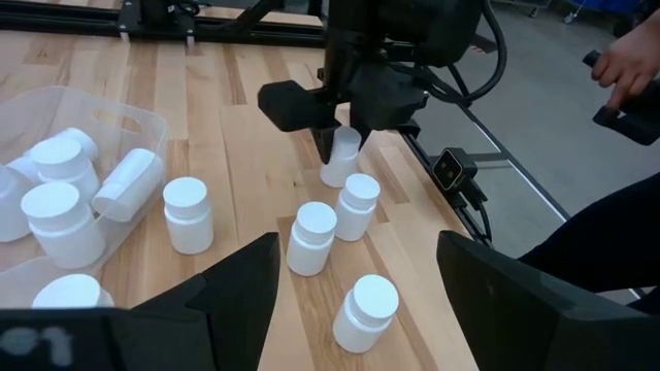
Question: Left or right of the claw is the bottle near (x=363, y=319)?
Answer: Right

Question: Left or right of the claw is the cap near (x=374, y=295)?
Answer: Right

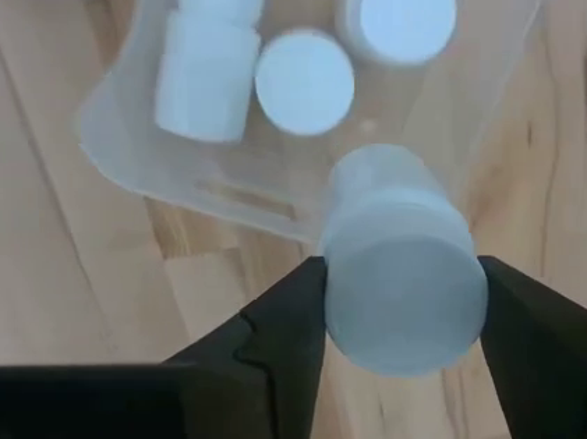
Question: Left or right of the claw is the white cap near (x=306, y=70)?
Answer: Left

